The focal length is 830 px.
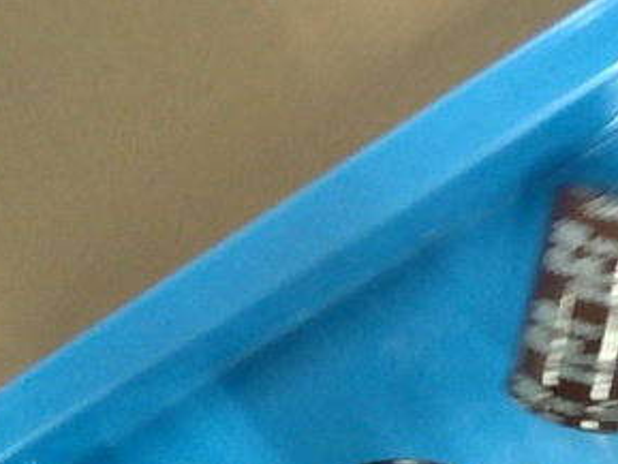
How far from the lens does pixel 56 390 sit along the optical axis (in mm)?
182

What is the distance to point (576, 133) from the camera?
16.1 centimetres

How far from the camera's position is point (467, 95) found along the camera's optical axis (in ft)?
0.488

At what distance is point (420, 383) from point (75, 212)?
0.091 m

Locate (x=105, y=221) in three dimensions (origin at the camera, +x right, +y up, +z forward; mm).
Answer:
(-47, 2, 209)

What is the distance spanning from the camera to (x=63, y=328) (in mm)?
216

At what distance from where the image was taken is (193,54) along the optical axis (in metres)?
0.196

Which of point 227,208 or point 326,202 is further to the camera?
point 227,208

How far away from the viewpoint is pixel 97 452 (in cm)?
21.4

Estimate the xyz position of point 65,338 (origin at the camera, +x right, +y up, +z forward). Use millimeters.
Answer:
(-59, -27, 217)

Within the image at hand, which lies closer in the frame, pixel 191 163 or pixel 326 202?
pixel 326 202

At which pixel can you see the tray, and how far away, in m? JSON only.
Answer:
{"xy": [88, 443], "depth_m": 0.207}

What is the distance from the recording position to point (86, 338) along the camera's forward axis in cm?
17.8

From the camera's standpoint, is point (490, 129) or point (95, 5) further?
point (95, 5)

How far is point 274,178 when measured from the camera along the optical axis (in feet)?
0.640

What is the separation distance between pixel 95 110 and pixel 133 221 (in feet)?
0.087
